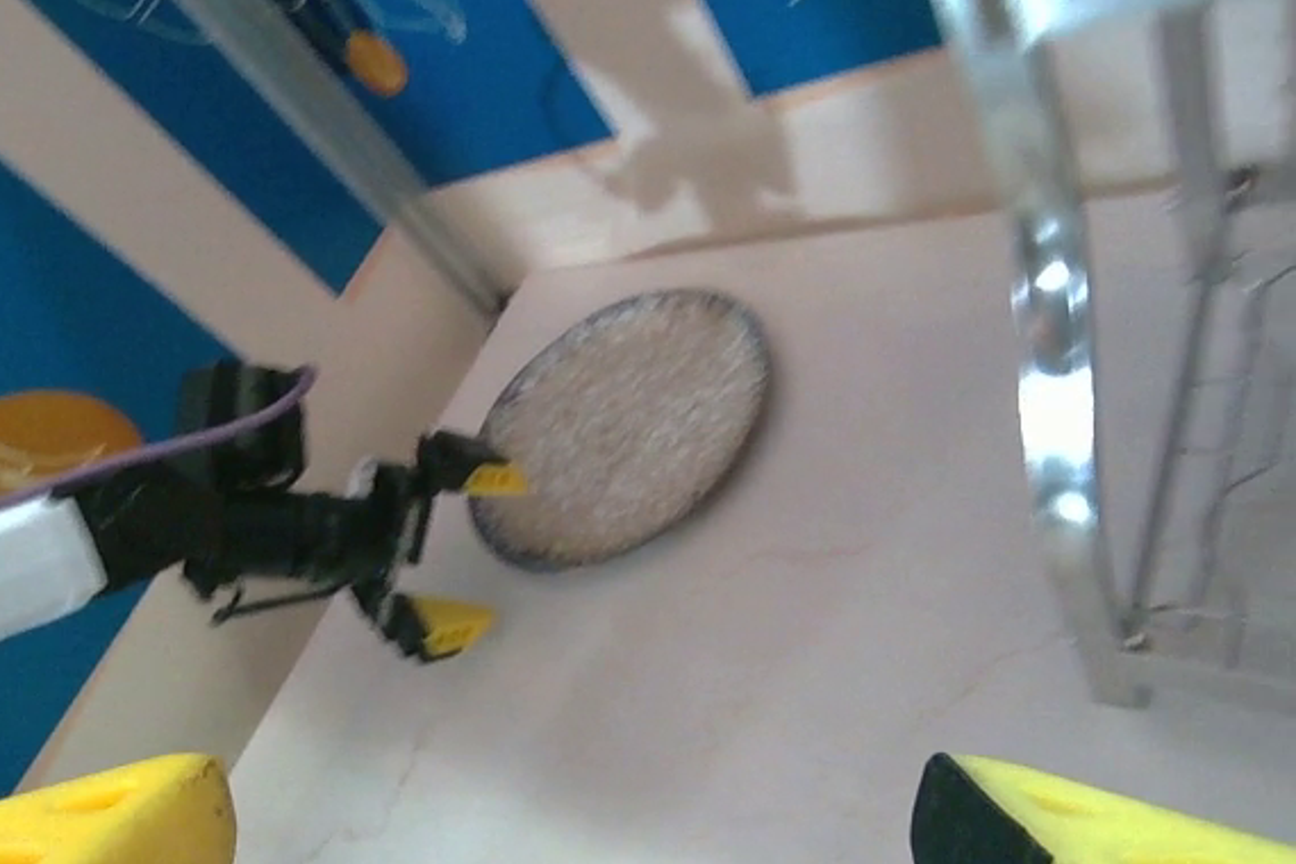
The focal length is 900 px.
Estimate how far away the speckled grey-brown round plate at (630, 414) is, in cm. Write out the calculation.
Real size ≈ 26.7 cm
Opposite edges: (482, 540), (755, 321)
Size in pixels = √((755 - 482)² + (540 - 321)²) = 350 px
Depth = focal length × real size / size in pixels = 900 × 26.7 / 350 = 68.7 cm
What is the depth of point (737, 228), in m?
0.764
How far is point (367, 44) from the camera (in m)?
0.764
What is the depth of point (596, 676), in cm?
58.9
